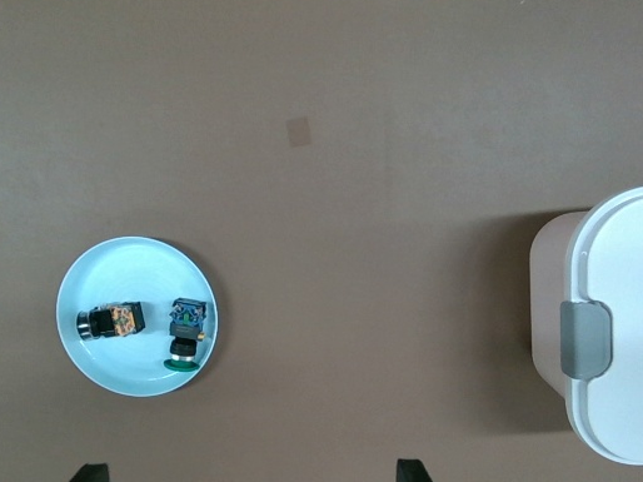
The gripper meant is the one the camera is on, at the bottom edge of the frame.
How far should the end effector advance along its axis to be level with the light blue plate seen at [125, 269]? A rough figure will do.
I'd say 40 centimeters.
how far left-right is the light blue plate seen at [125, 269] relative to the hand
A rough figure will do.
Roughly 18 centimeters left.
